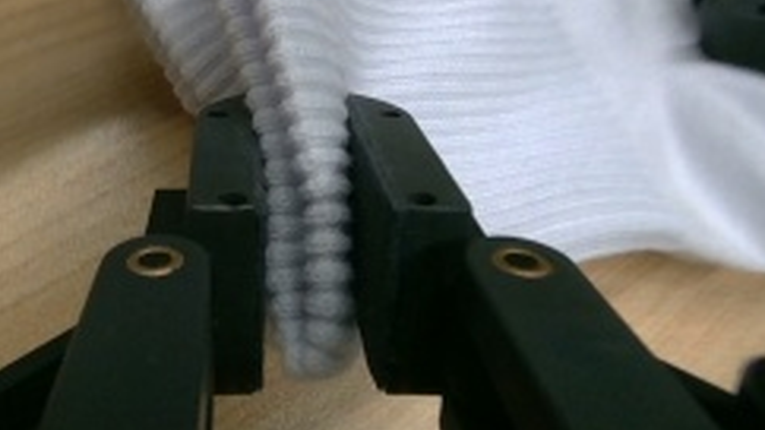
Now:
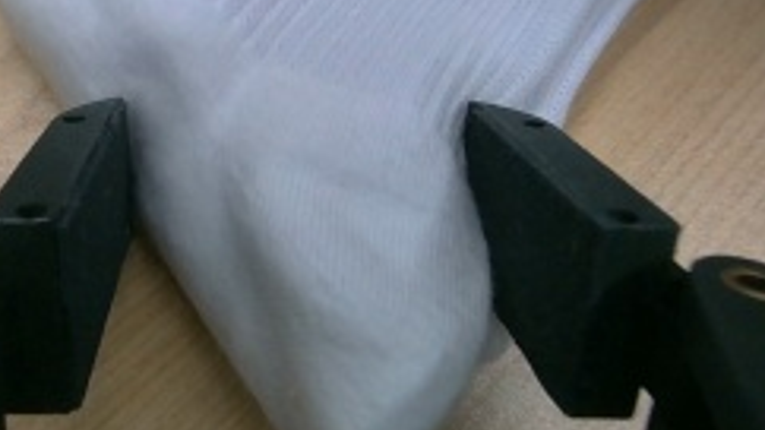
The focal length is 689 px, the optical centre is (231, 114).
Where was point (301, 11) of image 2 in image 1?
hidden
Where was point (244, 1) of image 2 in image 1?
hidden
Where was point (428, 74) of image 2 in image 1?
hidden
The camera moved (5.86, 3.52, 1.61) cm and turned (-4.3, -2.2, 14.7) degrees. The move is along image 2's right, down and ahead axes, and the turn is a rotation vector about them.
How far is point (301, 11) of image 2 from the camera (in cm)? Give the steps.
Match in image 1: hidden, so can't triangulate
Depth by eye ≈ 13.4 cm
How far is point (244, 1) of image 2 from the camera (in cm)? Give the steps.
Match in image 1: hidden, so can't triangulate
Depth by eye ≈ 13.3 cm
